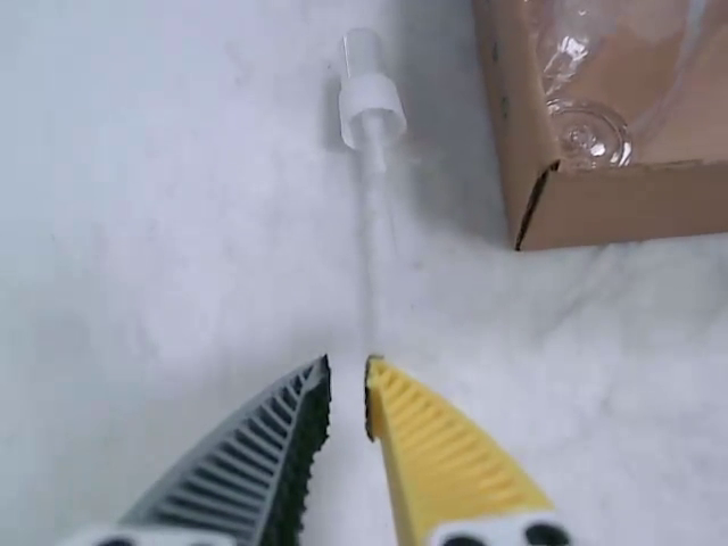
**Question:** What's the camera depth reading for pixel <339, 258>?
(A) 91 cm
(B) 53 cm
(C) 18 cm
(D) 31 cm
**Answer:** C

**Question:** Tell me how far it is between pixel <553, 306> and pixel <48, 316>.
(A) 4 cm
(B) 8 cm
(C) 17 cm
**Answer:** C

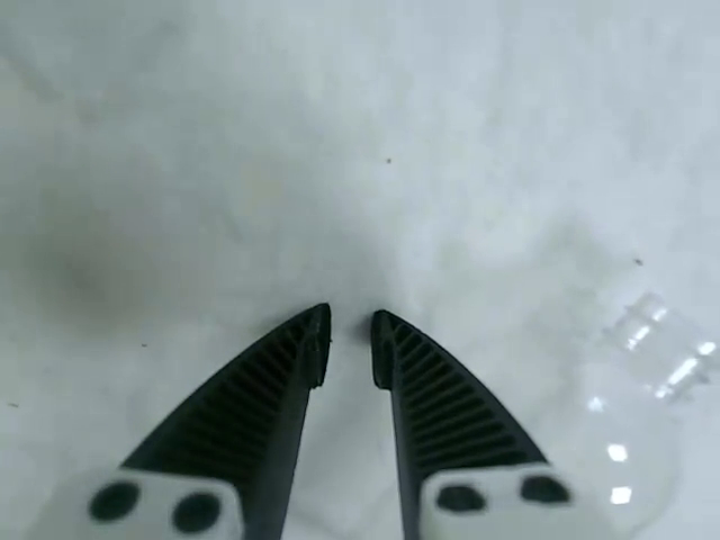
**Question:** What's the camera depth reading for pixel <407, 30>?
(A) 11 cm
(B) 73 cm
(C) 39 cm
(D) 20 cm
**Answer:** A

**Question:** Tell me how far it is between pixel <606, 156> and pixel <290, 20>.
(A) 29 cm
(B) 4 cm
(C) 15 cm
(D) 8 cm
**Answer:** D

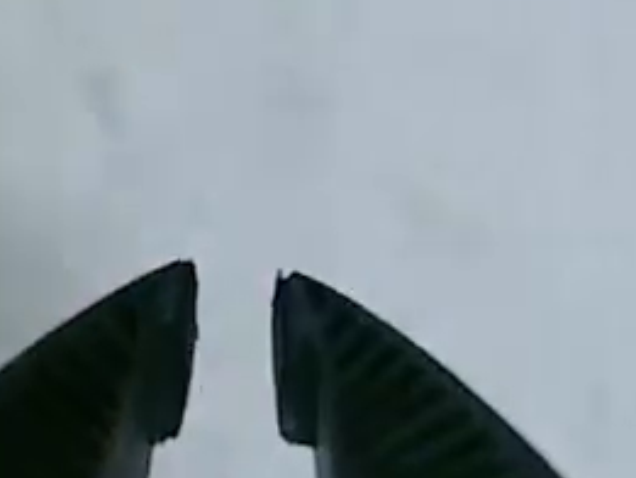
**Question:** What's the camera depth reading for pixel <491, 296>?
(A) 21 cm
(B) 11 cm
**Answer:** A

**Question:** Tell me how far it is between pixel <578, 101> and pixel <86, 259>.
(A) 22 cm
(B) 10 cm
**Answer:** B

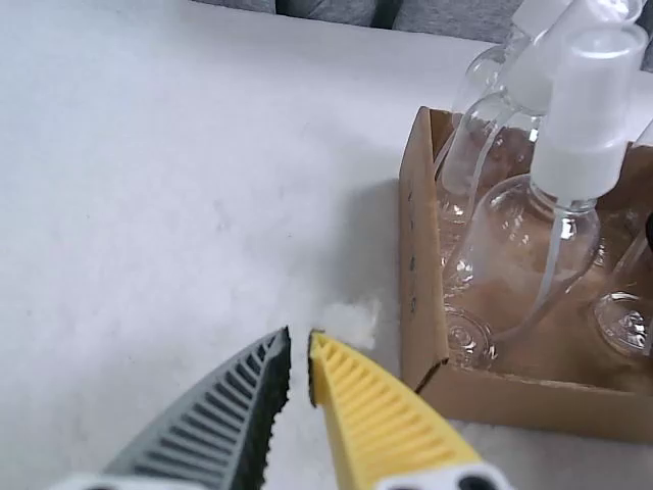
**Question:** What's the camera depth reading for pixel <391, 100>?
(A) 31 cm
(B) 8 cm
(C) 61 cm
(D) 16 cm
**Answer:** A

**Question:** Tell me how far it is between pixel <462, 55> and pixel <56, 244>.
(A) 46 cm
(B) 13 cm
(C) 30 cm
(D) 20 cm
**Answer:** C

